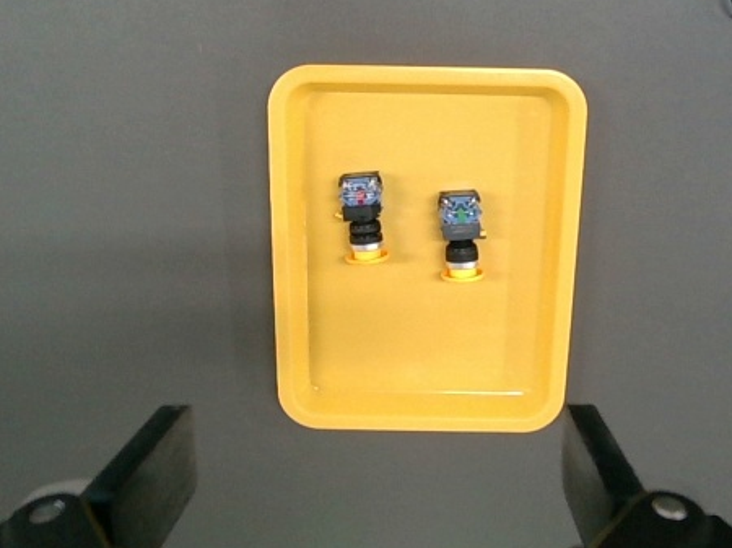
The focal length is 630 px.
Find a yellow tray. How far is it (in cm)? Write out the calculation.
Position in the image: (387, 345)
Edge pixels: (421, 430), (428, 67)
Apparent size = √((428 - 421)² + (430 - 67)²) = 363 px
Physical size ≈ 33.1 cm
Depth = focal length · physical size / apparent size = 630 · 33.1 / 363 = 57.4 cm
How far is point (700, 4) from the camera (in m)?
0.52
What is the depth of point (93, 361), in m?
0.61
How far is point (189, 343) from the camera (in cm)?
60.0
